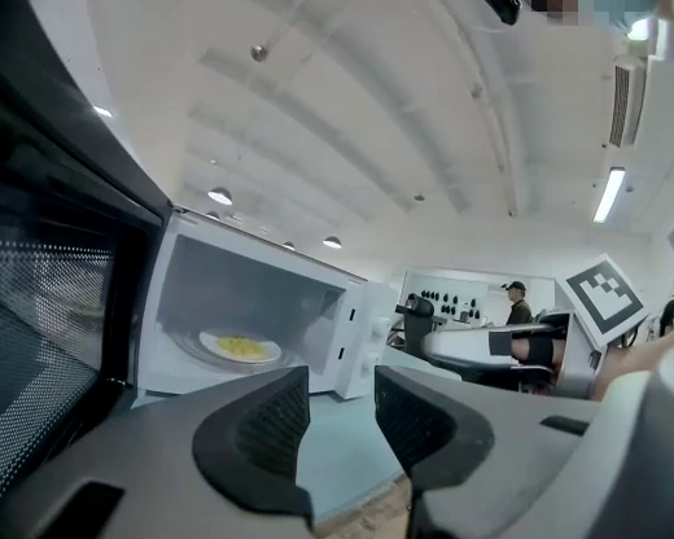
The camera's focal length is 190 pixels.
the surface at (283, 373) depth	0.1 metres
the surface at (475, 197) depth (from camera)	3.5 metres
the surface at (322, 139) or the surface at (197, 165) farther away	the surface at (197, 165)
the surface at (472, 121) distance from viewpoint	2.0 metres
the surface at (407, 132) distance from viewpoint	2.6 metres
depth reading for the surface at (331, 398)	0.4 metres
measured distance the surface at (283, 373) to the surface at (407, 132)	3.5 metres
true distance the surface at (475, 197) to the surface at (472, 121)	2.0 metres
